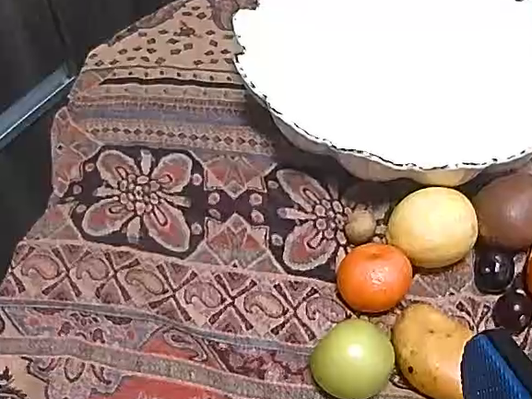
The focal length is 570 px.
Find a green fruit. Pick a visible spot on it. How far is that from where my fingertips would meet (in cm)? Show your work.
Where the fingertips would meet: at (225, 318), depth: about 13.1 cm
Green fruit: at (354, 353), depth: about 29.8 cm
Ahead = object depth - fingertip depth = 29.8 - 13.1 = 16.7 cm
Right of the fingertips: about 7.1 cm
Down from the fingertips: about 6.7 cm
Total distance = sqrt(ahead^2 + right^2 + down^2) = sqrt(16.7^2 + 7.1^2 + 6.7^2) = 19.3 cm
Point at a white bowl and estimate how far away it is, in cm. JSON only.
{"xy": [396, 66], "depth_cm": 49.5}
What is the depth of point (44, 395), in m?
0.328
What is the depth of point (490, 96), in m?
0.459
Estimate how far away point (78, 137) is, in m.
0.476
